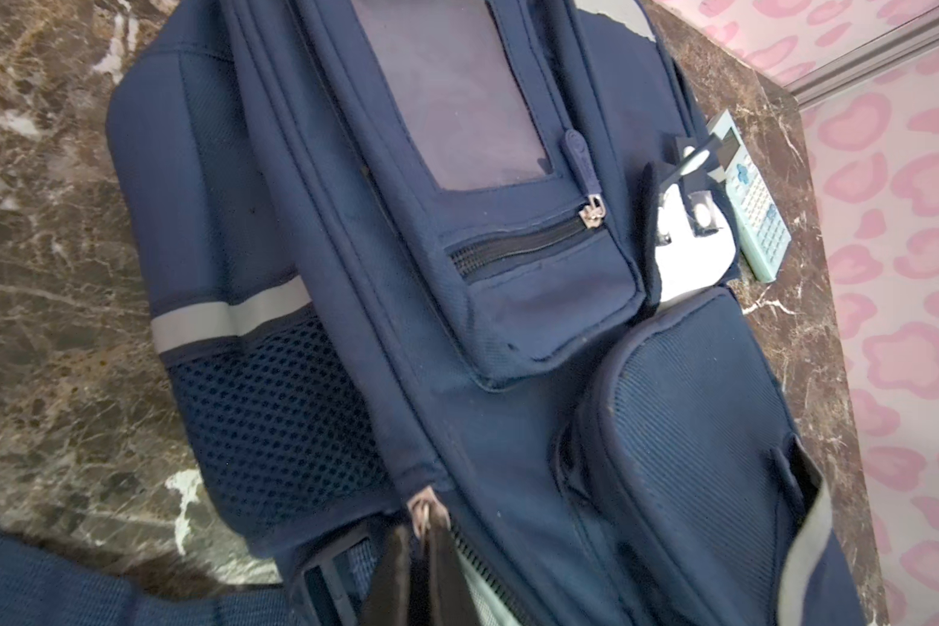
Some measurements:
Which way along the image's horizontal axis does the strap near 12,588 need to go to meet the backpack near 415,146? Reply with left or right. Return JSON.
Answer:
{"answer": "right"}
Tell me if the strap near 12,588 is up or down from the backpack near 415,146 in this photo. Return JSON.
Answer:
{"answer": "down"}
